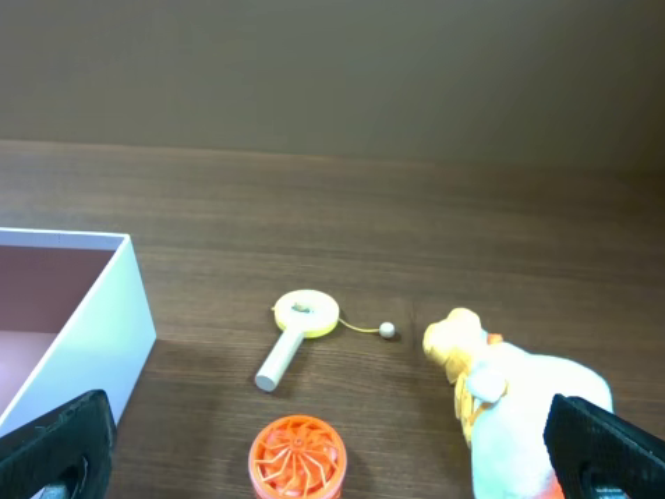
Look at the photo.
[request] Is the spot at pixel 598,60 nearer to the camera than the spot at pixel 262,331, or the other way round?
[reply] spot at pixel 262,331
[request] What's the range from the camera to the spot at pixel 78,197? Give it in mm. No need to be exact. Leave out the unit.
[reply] 504
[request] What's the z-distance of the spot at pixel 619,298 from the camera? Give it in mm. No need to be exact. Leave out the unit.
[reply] 400
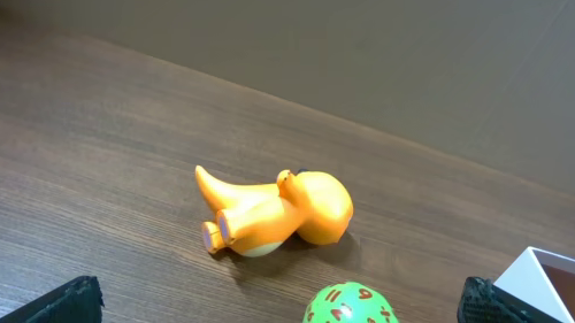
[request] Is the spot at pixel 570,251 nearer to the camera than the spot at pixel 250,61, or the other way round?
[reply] spot at pixel 570,251
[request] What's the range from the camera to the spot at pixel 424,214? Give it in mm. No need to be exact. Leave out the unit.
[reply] 465
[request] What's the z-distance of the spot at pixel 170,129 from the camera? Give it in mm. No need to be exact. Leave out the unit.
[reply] 461
